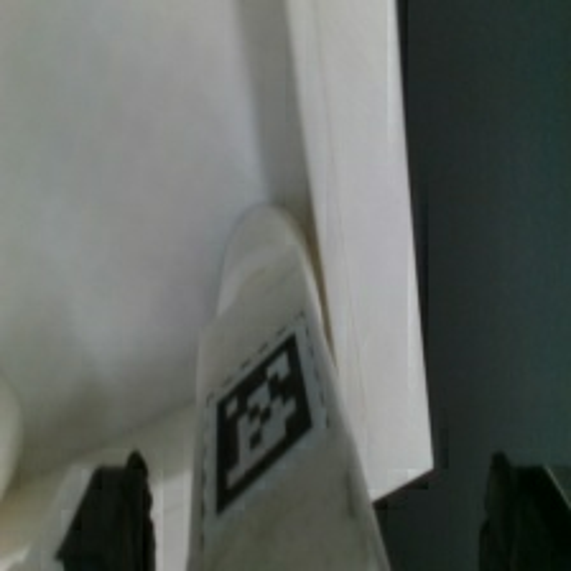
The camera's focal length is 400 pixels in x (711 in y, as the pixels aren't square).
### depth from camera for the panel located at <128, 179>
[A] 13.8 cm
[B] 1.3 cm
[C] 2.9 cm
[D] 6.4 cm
A

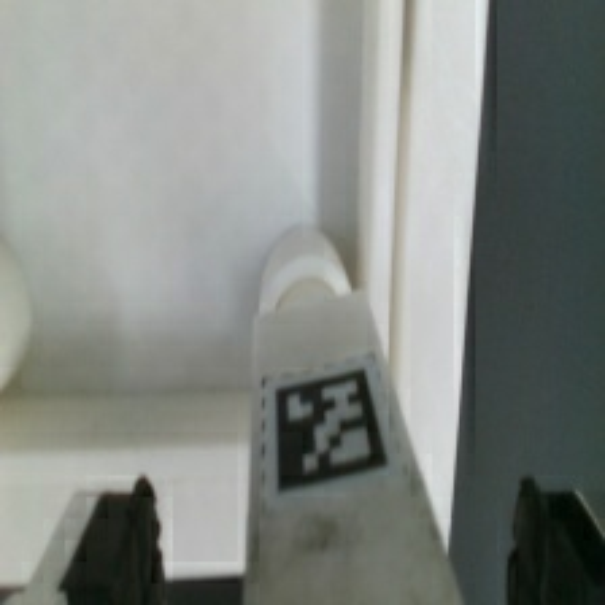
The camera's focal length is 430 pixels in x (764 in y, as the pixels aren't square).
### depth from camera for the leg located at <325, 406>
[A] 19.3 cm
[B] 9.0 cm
B

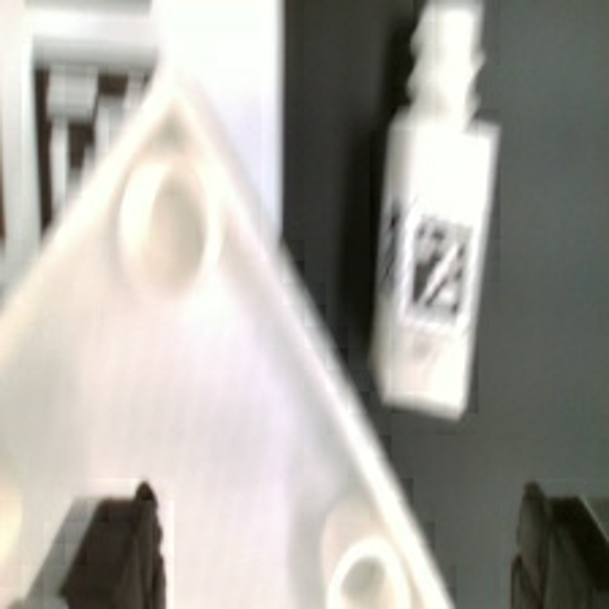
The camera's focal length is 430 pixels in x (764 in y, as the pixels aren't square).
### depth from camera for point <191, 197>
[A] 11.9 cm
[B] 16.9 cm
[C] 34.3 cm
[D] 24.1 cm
B

